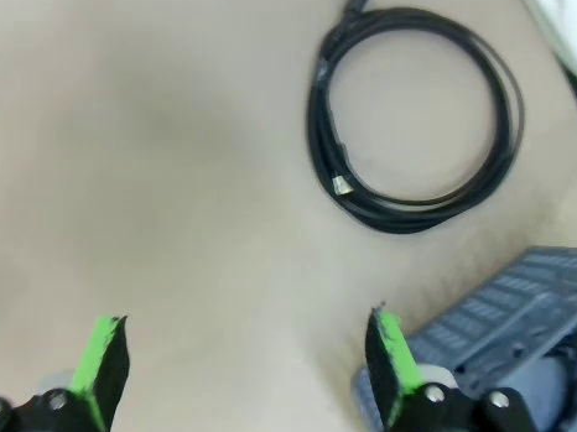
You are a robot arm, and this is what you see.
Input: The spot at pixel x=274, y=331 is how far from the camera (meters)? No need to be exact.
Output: Approximately 0.31 m.
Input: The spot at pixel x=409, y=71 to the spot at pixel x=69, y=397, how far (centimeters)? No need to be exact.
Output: Estimated: 31 cm.
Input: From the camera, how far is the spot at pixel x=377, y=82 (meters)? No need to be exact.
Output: 0.31 m or so.
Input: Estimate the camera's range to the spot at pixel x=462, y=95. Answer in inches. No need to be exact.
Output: I'd estimate 13 in.
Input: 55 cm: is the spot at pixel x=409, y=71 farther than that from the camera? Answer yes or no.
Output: No.
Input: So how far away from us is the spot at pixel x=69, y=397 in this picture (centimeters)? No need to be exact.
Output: About 9 cm from the camera.
